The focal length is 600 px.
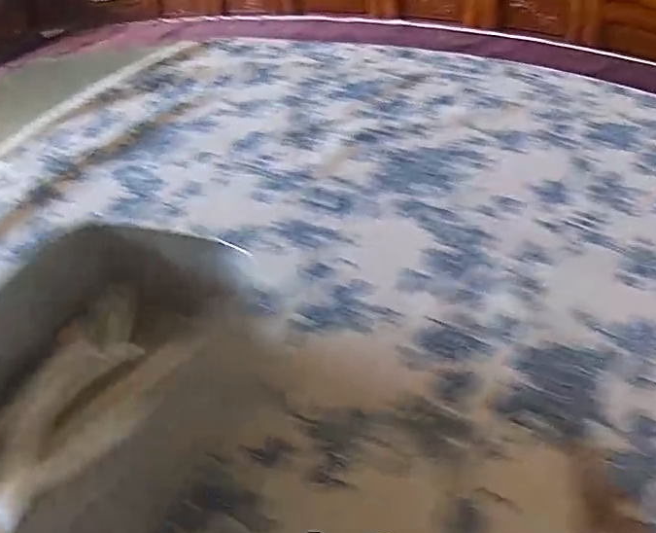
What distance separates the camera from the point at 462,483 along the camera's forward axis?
21.3cm

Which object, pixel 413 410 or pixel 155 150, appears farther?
pixel 155 150

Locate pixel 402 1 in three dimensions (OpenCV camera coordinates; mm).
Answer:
(162, -616, 1273)

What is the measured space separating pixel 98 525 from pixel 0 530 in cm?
4.6

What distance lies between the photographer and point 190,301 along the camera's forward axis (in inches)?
11.31

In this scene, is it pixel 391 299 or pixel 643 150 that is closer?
pixel 391 299

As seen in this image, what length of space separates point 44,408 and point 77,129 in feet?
1.318

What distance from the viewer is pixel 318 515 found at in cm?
20.8

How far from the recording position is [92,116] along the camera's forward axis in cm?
59.2

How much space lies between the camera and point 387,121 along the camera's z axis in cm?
49.2

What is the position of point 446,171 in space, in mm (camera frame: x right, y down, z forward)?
(81, -68, 412)

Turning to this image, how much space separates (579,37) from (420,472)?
3.827ft

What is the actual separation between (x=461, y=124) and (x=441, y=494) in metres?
0.347

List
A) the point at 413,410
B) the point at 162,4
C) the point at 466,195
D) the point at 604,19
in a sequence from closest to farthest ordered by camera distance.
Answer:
the point at 413,410
the point at 466,195
the point at 604,19
the point at 162,4

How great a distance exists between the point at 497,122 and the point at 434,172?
0.373 ft

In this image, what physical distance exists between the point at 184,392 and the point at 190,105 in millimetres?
424

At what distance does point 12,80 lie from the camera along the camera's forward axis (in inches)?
33.18

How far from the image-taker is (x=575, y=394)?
9.63 inches

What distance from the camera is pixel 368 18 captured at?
1298 millimetres

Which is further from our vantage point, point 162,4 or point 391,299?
point 162,4

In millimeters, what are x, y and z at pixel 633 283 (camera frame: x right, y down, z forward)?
(169, 2, 304)

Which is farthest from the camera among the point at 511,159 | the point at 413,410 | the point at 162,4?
the point at 162,4

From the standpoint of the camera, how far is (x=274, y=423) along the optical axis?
245 millimetres
